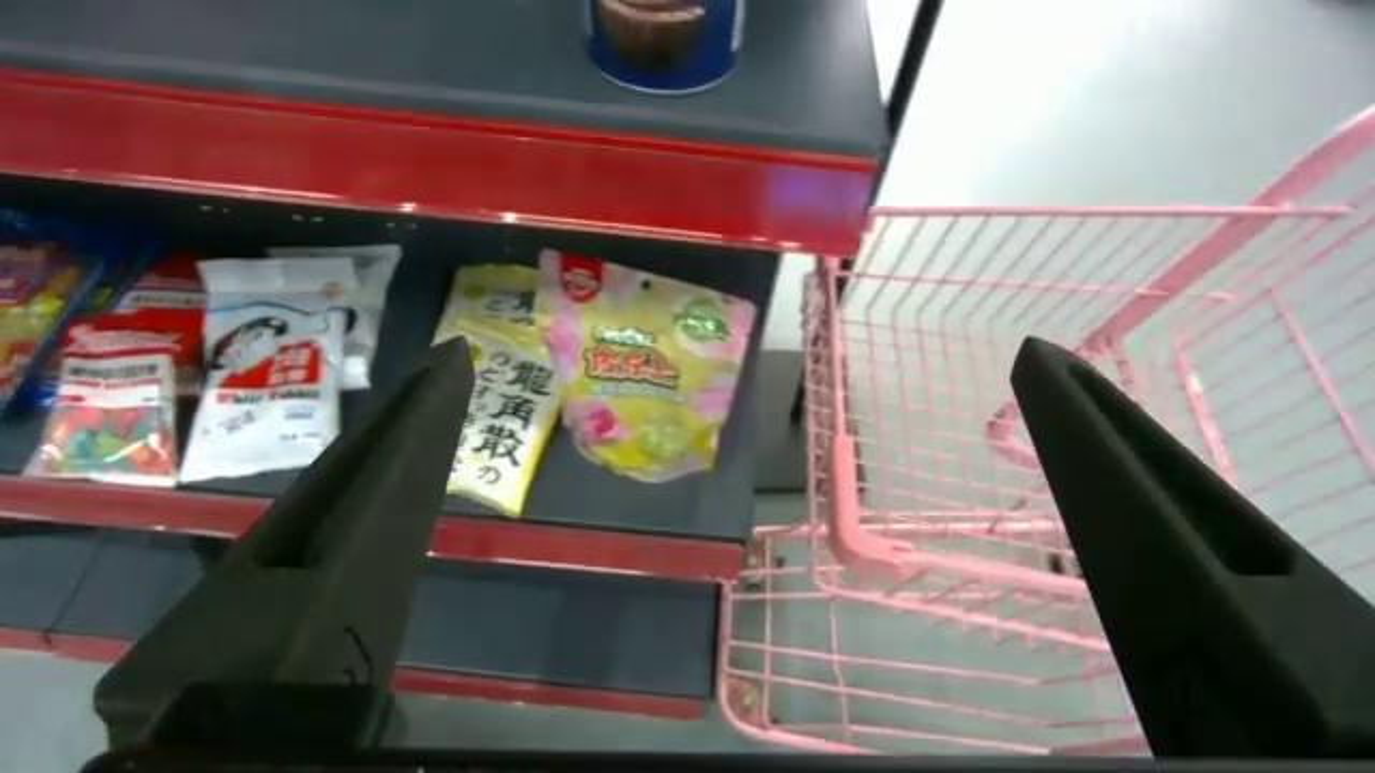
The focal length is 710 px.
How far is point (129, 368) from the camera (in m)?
0.65
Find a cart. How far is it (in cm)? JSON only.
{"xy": [914, 645], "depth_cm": 107.1}
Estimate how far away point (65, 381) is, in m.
0.65
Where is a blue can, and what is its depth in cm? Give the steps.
Location: (660, 41)
Edge pixels: (589, 47), (737, 47)
Size in pixels = 737 - 589 = 148 px
Physical size ≈ 6.0 cm
Distance from the camera = focal length * physical size / size in pixels = 710 * 6.0 / 148 = 28.8 cm
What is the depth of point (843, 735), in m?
0.98
